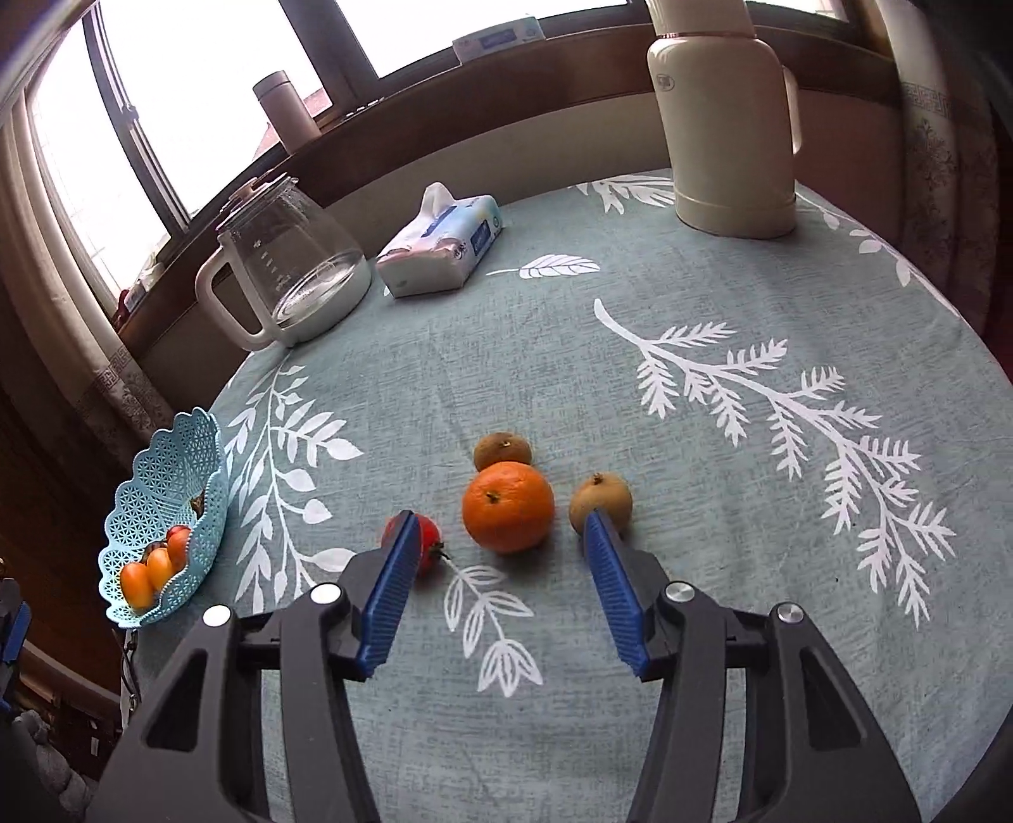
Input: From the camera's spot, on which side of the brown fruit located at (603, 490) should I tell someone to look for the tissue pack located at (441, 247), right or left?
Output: left
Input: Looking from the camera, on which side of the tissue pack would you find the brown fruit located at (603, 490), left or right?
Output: right
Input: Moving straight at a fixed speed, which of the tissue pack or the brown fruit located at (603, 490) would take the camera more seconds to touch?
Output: the tissue pack
